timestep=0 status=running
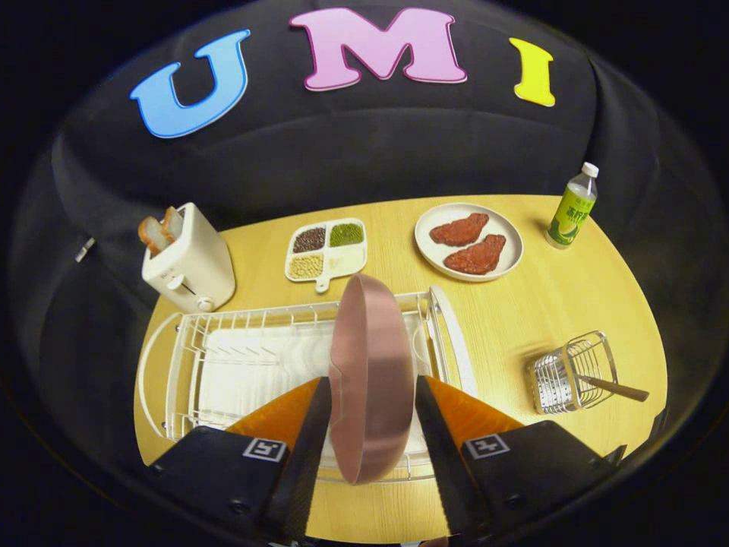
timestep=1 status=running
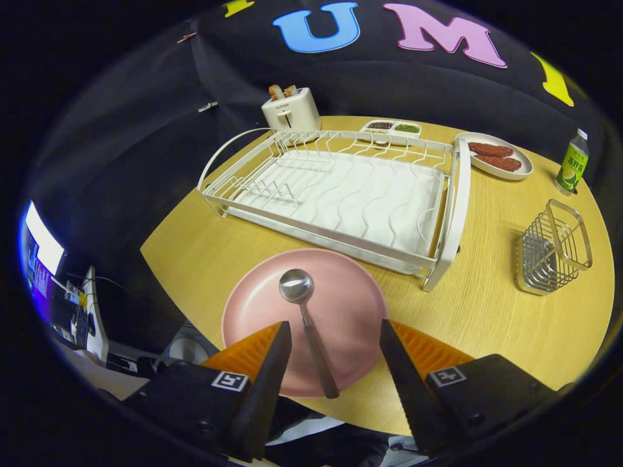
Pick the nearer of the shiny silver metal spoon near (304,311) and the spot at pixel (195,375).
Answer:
The spot at pixel (195,375) is the nearer one.
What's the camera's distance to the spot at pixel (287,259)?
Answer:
Somewhere near 10.8 inches.
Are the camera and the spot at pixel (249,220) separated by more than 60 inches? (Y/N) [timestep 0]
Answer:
N.
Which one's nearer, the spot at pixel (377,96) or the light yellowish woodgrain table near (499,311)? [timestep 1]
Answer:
The light yellowish woodgrain table near (499,311) sits closer.
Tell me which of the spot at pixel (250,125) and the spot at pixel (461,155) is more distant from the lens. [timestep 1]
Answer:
The spot at pixel (250,125) is more distant.
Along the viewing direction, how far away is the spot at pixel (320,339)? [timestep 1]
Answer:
Looks like 8.2 inches.
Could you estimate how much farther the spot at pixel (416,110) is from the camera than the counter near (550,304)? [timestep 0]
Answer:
Close to 3.8 inches.
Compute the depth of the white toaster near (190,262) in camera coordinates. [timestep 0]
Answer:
About 12.8 inches.
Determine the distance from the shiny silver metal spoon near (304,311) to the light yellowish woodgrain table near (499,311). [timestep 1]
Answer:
Estimated: 9.6 inches.
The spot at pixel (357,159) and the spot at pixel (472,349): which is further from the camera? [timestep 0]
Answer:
My answer is the spot at pixel (357,159).
